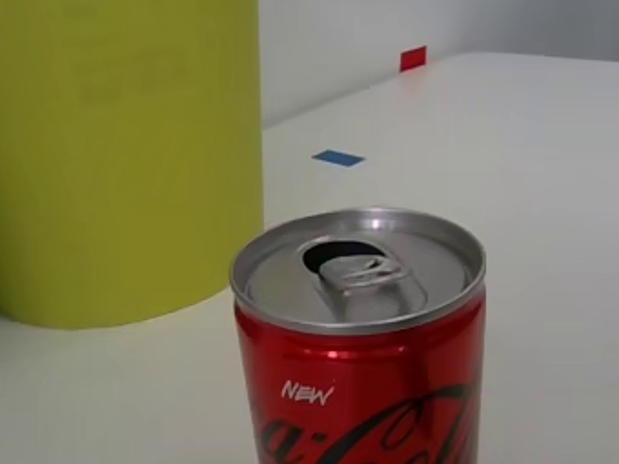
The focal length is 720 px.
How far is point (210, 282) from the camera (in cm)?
35.5
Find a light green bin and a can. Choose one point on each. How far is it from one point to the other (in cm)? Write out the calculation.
Light green bin: pixel (64, 31), depth ≈ 26.6 cm
Can: pixel (361, 432), depth ≈ 13.7 cm
Difference in the image plane ≈ 16.2 cm
Depth difference = 26.6 − 13.7 = 12.9 cm
Total distance = √(difference in the image plane² + depth difference²) = √(16.2² + 12.9²) = 20.7 cm
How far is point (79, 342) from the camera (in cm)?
33.6
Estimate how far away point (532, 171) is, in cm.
45.6
